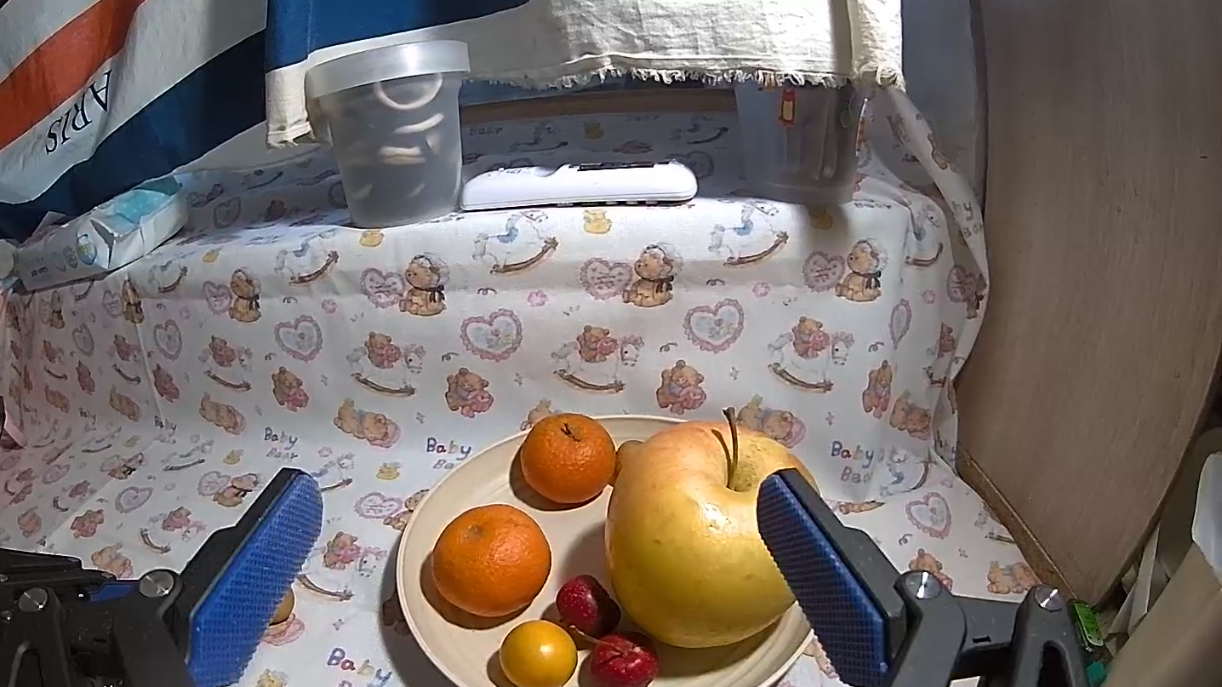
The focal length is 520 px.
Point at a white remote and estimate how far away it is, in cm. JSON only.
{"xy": [580, 185], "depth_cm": 29.2}
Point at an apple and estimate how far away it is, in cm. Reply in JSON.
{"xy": [690, 538], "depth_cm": 15.5}
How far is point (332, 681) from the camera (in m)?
0.171
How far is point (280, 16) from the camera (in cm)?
23.5
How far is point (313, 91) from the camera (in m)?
0.268
